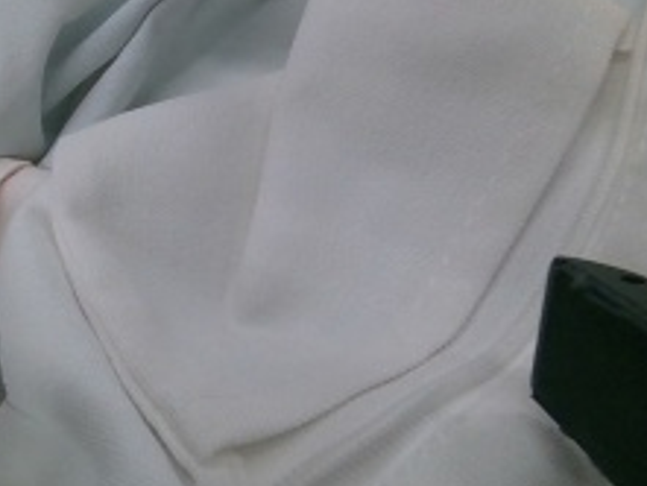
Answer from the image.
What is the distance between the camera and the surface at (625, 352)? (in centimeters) I'd estimate 8.0 cm.
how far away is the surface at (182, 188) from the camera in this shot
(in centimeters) I'd say 15.5 cm.
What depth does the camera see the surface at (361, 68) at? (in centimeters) Looks like 16.0 cm.
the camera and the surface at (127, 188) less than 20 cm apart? Yes.
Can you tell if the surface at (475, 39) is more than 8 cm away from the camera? Yes.
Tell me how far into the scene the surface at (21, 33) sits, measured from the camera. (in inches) That's 7.2 in.
